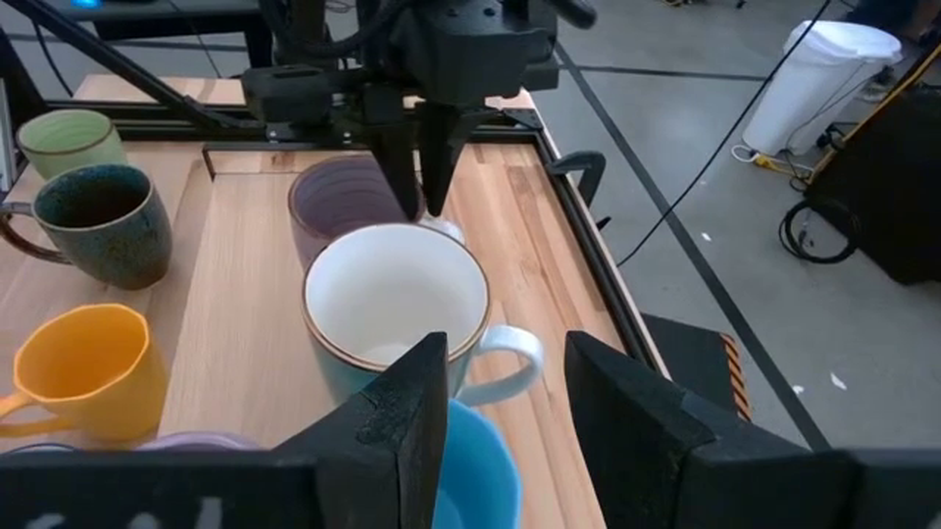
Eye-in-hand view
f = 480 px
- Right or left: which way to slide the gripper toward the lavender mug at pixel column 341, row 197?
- Relative to the end effector, the lavender mug at pixel column 341, row 197 falls on the left.
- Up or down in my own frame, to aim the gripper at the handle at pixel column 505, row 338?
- In gripper coordinates, the vertical direction toward the handle at pixel column 505, row 338 is down.
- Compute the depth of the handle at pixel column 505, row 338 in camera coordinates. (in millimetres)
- From the lens, the handle at pixel column 505, row 338 is about 254 millimeters away.
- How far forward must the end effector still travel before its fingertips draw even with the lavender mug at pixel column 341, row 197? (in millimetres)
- The forward offset of the lavender mug at pixel column 341, row 197 from the gripper's fingertips along the gripper's pointing direction is 225 millimeters.
